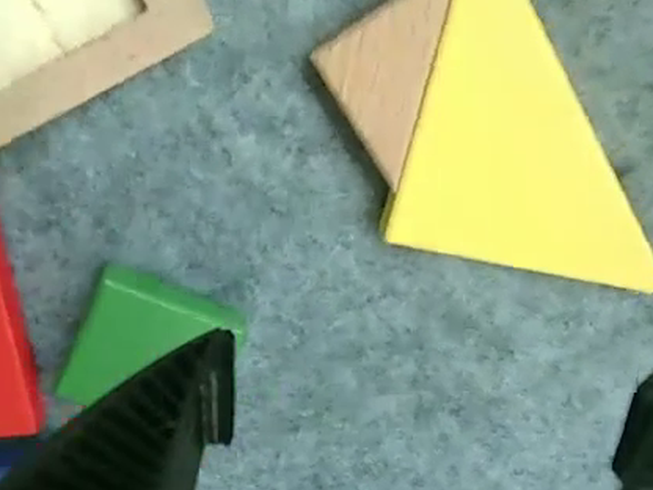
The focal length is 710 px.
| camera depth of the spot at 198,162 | 6in |
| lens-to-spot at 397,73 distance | 6in |
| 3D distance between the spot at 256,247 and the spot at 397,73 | 2in |
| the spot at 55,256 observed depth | 6in |
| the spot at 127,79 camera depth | 5in |
